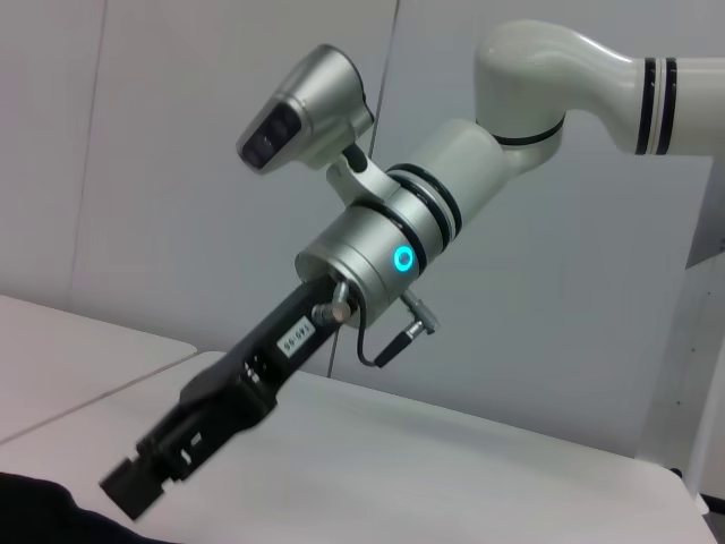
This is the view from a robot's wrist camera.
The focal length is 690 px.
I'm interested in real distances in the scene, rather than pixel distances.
- what is distance between pixel 113,397 and pixel 121,434
Use a full sentence.
- From pixel 113,397 to pixel 121,434 it is 8.9 cm.
- From the camera, how far is pixel 620,308? Use a full sentence.
- In this image, the depth of pixel 620,308 is roughly 79.1 cm.
- nearer the camera? pixel 124,316 or pixel 113,397
Use a full sentence.
- Checking pixel 124,316 against pixel 113,397, the one with less depth is pixel 113,397.
- How much farther away does pixel 229,70 sit than pixel 121,434? Use a full sentence.
- From the camera, pixel 229,70 is more distant than pixel 121,434 by 26.8 cm.
- Measure pixel 124,316 to pixel 571,384, straight line. Use a full sentence.
- Going straight from pixel 124,316 to pixel 571,384 covers 57.9 cm.
- How much distance separates the camera from pixel 161,193? Use a full sentence.
- From the viewpoint of this photo, pixel 161,193 is 90.0 cm away.
- If I'm looking through this camera, how far away is pixel 571,384? Use a full sentence.
- The distance between the lens and pixel 571,384 is 81.2 cm.
